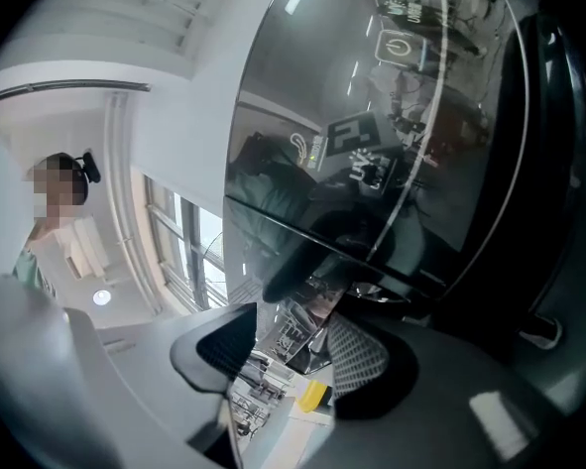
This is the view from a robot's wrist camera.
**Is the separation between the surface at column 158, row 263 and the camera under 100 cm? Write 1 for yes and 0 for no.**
0

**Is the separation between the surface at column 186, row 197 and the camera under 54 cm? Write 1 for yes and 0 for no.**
0

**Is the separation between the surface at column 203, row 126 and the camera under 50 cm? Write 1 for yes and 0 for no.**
0

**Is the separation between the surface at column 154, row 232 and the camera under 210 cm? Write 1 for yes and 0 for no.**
0

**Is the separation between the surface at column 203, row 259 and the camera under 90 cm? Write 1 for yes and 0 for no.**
0

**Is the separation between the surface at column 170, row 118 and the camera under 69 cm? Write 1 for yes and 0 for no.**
0

